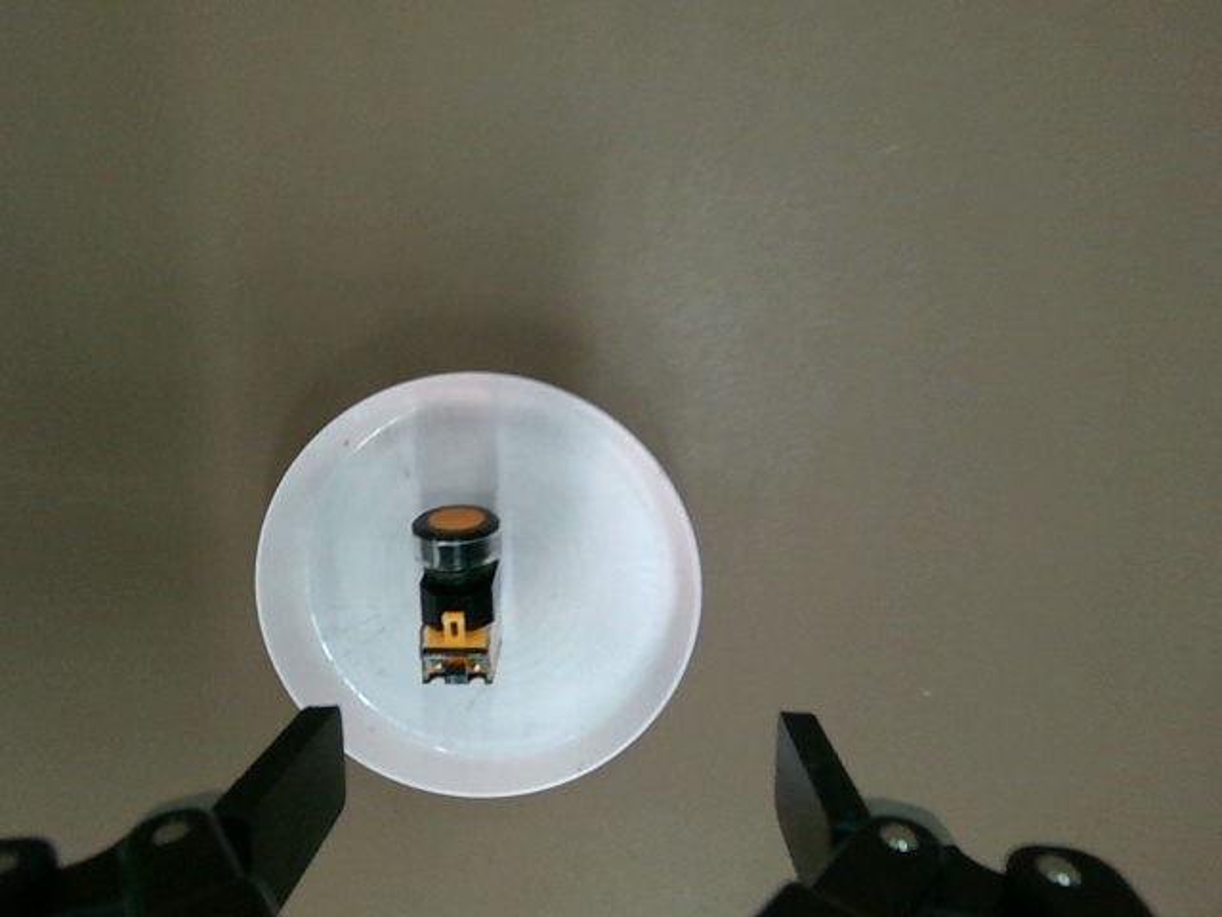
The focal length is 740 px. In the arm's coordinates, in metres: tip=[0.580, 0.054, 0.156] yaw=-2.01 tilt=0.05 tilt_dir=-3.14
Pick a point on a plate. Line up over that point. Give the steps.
Plate: pixel (594, 572)
Going straight down, the gripper lands at: (578, 540)
Error right in the image ≈ 0.007 m
Error up in the image ≈ -0.013 m
Image right, in the arm's axes = (cos(yaw), sin(yaw)) = (cos(-2.01), sin(-2.01)) = (-0.425, -0.905)
Image up, in the arm's axes = (-sin(yaw), cos(yaw)) = (0.905, -0.425)
Move = error right · image right + error up · image up = 0.007 · (-0.425, -0.905) + (-0.013) · (0.905, -0.425) = (-0.015, -0.001) m
Target = tip + move = (0.580, 0.054) + (-0.015, -0.001) = (0.565, 0.053) m
Distance to move = √((-0.015)² + (-0.001)²) = 0.015 m
Lined up to begin with (within 0.02 m)? 0.015 < 0.02, so yes
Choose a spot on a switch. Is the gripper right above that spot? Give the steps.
Switch: pixel (455, 572)
Going straight down, the gripper lands at: (578, 540)
Error right in the image ≈ -0.047 m
Error up in the image ≈ -0.002 m
Image right, in the arm's axes = (cos(yaw), sin(yaw)) = (cos(-2.01), sin(-2.01)) = (-0.425, -0.905)
Image up, in the arm's axes = (-sin(yaw), cos(yaw)) = (0.905, -0.425)
Move = error right · image right + error up · image up = -0.047 · (-0.425, -0.905) + (-0.002) · (0.905, -0.425) = (0.018, 0.043) m
Target = tip + move = (0.580, 0.054) + (0.018, 0.043) = (0.598, 0.097) m
Distance to move = √(0.018² + 0.043²) = 0.047 m
Lined up (within 0.02 m)? 0.047 ≥ 0.02, so no
